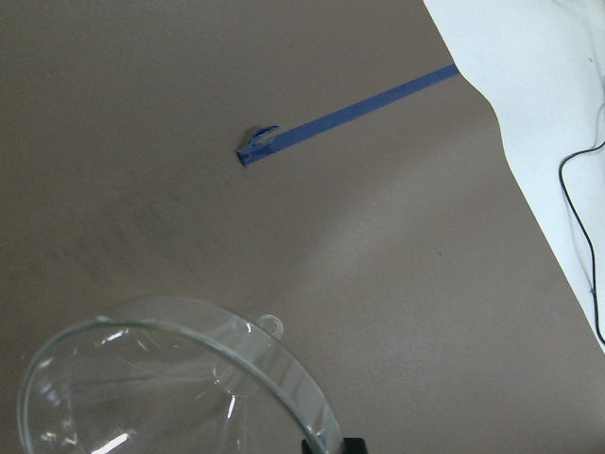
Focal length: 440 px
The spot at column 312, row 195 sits 11 in from the camera.
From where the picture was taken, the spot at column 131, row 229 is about 9 in away.
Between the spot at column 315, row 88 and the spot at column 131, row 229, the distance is 6 in.
